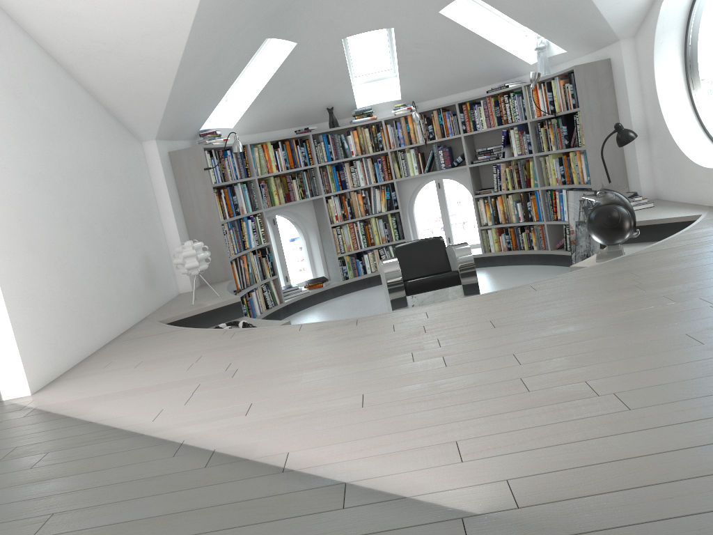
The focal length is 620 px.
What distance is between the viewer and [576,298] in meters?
3.08

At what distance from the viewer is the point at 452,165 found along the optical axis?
762cm

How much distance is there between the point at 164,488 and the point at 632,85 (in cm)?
527

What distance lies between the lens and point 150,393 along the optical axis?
2.96 metres

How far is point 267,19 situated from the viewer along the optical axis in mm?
5525

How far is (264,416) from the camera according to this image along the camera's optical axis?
93.7 inches

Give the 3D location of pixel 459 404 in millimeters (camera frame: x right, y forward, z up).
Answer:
(353, 2122, -534)

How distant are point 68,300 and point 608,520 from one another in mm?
3553

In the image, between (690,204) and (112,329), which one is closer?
(112,329)

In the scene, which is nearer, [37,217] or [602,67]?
[37,217]

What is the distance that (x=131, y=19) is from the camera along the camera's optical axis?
417cm

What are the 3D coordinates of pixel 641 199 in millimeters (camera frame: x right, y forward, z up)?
(2467, 5340, 427)

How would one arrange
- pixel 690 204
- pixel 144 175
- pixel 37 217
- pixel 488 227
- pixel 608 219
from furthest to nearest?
pixel 488 227 > pixel 144 175 > pixel 690 204 > pixel 608 219 > pixel 37 217

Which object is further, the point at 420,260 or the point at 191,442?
the point at 420,260

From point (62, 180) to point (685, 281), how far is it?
3.83 m

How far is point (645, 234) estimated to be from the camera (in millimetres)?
4802

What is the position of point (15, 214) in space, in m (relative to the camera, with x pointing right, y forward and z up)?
(-1.98, 3.58, 0.20)

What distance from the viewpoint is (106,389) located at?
3.21 m

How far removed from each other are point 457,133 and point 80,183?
14.9 feet

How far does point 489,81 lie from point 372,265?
2.67 metres

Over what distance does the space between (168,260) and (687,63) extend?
4928 millimetres

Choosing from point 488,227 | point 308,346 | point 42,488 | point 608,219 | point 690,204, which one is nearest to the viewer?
point 42,488

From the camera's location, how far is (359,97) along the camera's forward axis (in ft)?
25.7
